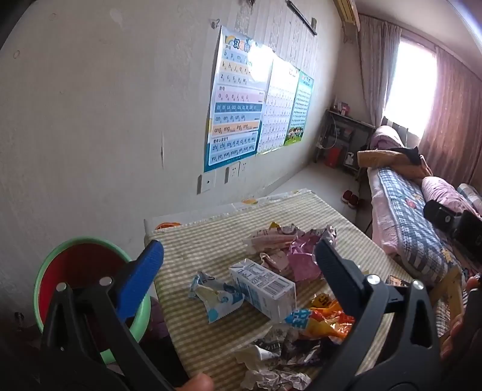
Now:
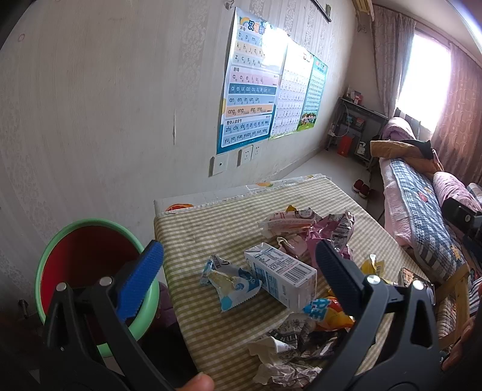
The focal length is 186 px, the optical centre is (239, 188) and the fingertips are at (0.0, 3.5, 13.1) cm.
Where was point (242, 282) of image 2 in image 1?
[227, 295]
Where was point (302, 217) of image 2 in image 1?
[284, 233]
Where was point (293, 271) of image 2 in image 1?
[272, 284]
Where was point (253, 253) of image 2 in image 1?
[236, 269]
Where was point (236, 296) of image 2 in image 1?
[222, 308]
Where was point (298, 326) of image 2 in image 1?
[281, 335]
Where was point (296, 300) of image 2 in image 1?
[276, 311]
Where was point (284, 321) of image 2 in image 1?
[269, 331]
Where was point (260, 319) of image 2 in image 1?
[246, 330]
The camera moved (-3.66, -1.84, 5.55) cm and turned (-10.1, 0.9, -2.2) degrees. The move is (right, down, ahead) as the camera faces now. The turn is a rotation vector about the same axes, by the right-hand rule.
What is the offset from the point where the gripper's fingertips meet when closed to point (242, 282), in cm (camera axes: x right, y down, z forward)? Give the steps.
Match in image 1: (227, 295)
Lens distortion: too large to triangulate
Estimated depth ≈ 22.9 cm
Right of the camera ≈ 0.4 cm
Down from the camera ≈ 12.6 cm
Offset = (right, down, depth) − fingertips = (0.4, 12.6, 22.9) − (0.0, 3.5, 13.1) = (0.4, 9.1, 9.8) cm
Would the fingertips close on that exact spot? no
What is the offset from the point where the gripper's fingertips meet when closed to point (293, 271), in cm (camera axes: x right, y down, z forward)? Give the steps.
Match in image 1: (272, 284)
Lens distortion: too large to triangulate
Estimated depth ≈ 19.9 cm
Right of the camera ≈ 6.4 cm
Down from the camera ≈ 9.8 cm
Offset = (right, down, depth) − fingertips = (6.4, 9.8, 19.9) − (0.0, 3.5, 13.1) = (6.4, 6.3, 6.8) cm
Would the fingertips close on that exact spot? no
